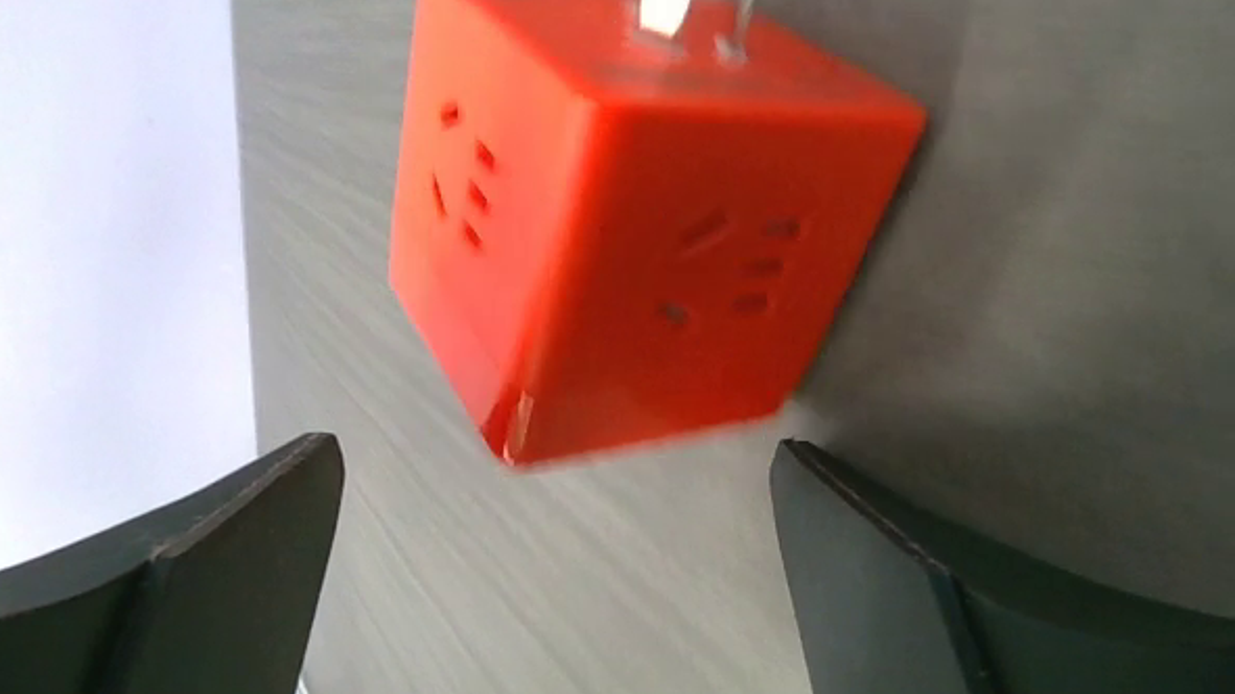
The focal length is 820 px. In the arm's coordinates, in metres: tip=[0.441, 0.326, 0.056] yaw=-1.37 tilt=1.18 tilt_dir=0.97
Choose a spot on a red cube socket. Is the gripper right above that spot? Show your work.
Red cube socket: at (638, 216)
Where the gripper would land: (717, 430)
Gap right in the image ≈ 0.043 m (measured parallel to the ground, though from here the point appears left of the landing spot)
Gap up in the image ≈ 0.042 m
Image right, in the arm's axes = (cos(yaw), sin(yaw)) = (cos(-1.37), sin(-1.37)) = (0.199, -0.980)
Image up, in the arm's axes = (-sin(yaw), cos(yaw)) = (0.980, 0.199)
Move = gap right × image right + gap up × image up = 0.043 × (0.199, -0.980) + 0.042 × (0.980, 0.199) = (0.050, -0.034) m
New position = tip + move = (0.441, 0.326) + (0.050, -0.034) = (0.491, 0.292) m
Distance to move = √(0.050² + (-0.034)²) = 0.060 m
Lined up (within 0.02 m)? 0.060 ≥ 0.02, so no
